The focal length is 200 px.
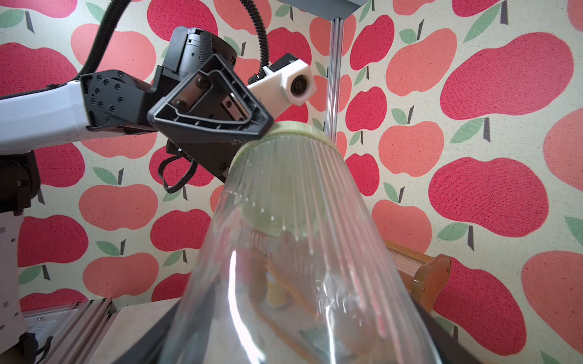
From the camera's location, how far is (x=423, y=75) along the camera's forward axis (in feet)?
1.732

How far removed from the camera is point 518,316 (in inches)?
13.80

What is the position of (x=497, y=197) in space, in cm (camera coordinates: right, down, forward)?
(38.7, 3.8, 38.4)

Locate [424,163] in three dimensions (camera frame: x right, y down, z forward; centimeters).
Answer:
(33.2, -2.8, 51.4)

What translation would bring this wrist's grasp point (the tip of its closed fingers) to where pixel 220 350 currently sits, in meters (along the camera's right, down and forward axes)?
(-0.018, -0.012, -0.046)

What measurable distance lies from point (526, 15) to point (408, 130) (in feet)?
0.874

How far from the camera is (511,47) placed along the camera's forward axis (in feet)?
1.241

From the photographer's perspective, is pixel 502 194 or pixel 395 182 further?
pixel 395 182

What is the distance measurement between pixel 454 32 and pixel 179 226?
2.970ft

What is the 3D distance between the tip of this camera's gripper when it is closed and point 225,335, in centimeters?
4.9

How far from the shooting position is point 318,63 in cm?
82.2

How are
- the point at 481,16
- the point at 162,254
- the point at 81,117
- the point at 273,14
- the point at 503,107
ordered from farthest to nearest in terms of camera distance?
1. the point at 273,14
2. the point at 162,254
3. the point at 481,16
4. the point at 503,107
5. the point at 81,117

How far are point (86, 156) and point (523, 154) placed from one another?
1.008 m

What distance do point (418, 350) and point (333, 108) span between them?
2.793ft

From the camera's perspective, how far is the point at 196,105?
0.117 meters

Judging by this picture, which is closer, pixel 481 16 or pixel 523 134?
pixel 523 134

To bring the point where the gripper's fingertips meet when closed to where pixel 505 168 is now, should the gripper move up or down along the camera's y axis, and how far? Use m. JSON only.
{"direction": "up", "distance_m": 0.063}

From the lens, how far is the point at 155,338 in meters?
0.062

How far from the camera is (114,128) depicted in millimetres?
212

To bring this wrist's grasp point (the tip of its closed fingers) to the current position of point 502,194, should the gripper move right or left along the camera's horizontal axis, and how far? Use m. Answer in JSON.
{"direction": "right", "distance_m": 0.389}

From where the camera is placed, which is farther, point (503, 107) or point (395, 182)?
point (395, 182)

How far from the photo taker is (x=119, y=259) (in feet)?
2.044

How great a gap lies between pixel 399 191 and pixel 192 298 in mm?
612

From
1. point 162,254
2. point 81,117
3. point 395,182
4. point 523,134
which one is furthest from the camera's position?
point 162,254

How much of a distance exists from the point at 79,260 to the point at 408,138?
98.9 centimetres

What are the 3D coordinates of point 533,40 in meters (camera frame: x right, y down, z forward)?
(0.418, -0.219, 0.352)

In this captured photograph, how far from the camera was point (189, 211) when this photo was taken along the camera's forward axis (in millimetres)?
684
